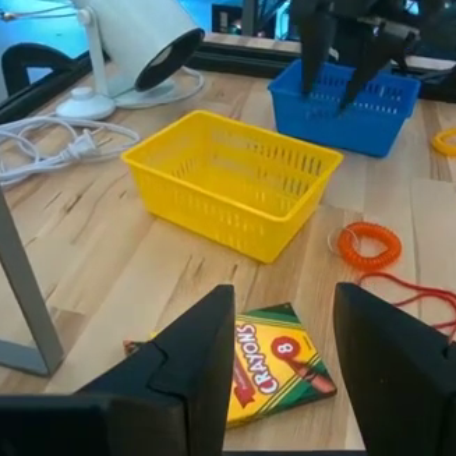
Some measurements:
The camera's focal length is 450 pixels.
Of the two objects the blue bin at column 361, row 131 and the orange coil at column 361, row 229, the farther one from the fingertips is the blue bin.
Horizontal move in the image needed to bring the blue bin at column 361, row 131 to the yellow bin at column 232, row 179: left.
